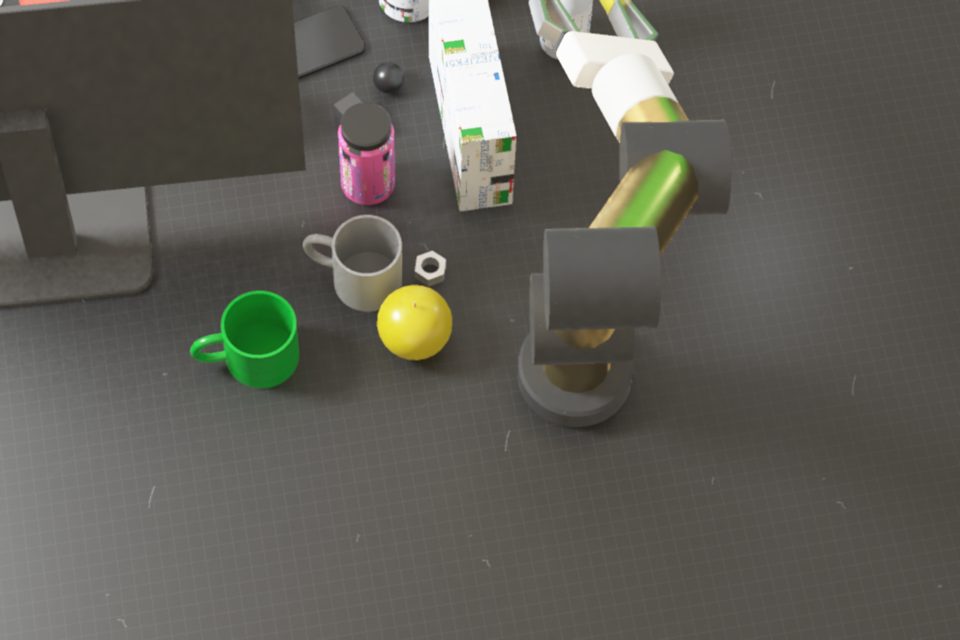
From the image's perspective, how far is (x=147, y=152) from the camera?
2.82m

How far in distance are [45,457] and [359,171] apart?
46.6cm

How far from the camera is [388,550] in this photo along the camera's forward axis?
2.79 meters

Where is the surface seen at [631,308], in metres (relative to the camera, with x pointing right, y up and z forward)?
(0.142, 0.011, 2.454)

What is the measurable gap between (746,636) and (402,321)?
0.50 metres

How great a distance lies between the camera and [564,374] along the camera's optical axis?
281.1 centimetres

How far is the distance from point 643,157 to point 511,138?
0.27 m

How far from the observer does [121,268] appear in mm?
2932

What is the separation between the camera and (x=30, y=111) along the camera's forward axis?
2.71 m

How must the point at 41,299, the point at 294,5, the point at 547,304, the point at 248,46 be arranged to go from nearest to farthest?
the point at 547,304 → the point at 248,46 → the point at 41,299 → the point at 294,5

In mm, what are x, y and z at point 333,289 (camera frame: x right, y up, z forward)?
(-164, 34, 2937)

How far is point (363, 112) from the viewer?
2.89 meters

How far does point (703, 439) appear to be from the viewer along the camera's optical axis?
2.86 metres

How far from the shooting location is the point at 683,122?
104.81 inches

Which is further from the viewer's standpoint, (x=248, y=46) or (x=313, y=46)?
(x=313, y=46)

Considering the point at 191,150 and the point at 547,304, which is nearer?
the point at 547,304

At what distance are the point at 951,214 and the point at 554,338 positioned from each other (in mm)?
553
